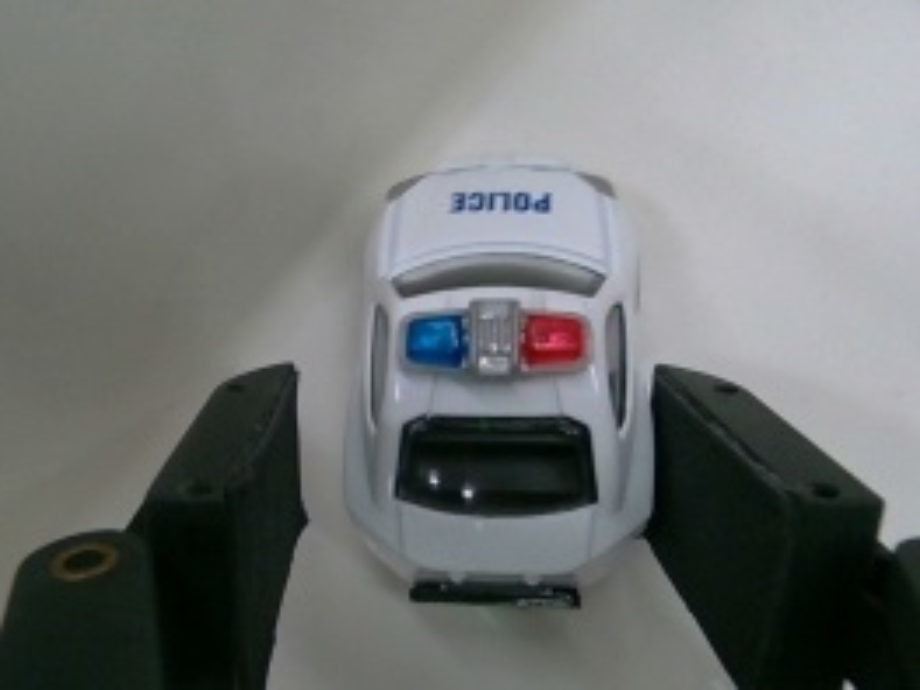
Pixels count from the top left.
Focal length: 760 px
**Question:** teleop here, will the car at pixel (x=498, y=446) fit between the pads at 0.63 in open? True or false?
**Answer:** False.

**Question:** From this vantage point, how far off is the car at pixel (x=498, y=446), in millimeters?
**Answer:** Somewhere near 89 mm.

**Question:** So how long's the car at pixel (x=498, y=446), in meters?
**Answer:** 0.057 m.

